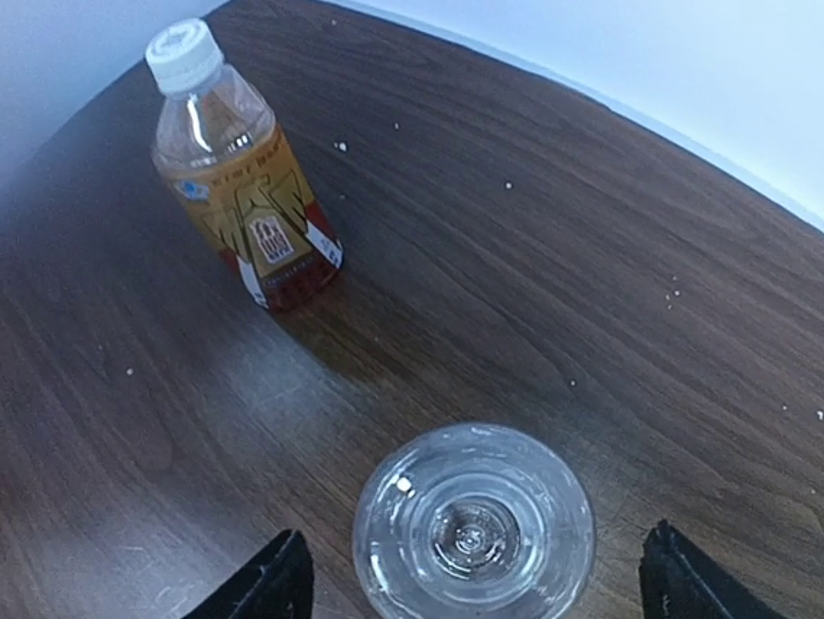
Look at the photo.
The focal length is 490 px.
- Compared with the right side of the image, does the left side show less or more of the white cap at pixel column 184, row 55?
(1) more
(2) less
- 1
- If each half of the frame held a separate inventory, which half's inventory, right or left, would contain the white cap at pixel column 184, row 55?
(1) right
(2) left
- 2
